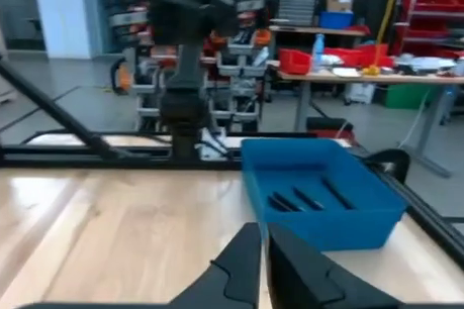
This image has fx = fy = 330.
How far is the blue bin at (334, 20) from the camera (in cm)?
363.0
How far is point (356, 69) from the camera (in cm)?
222.8
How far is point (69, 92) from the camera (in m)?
3.75
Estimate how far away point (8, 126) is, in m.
3.00
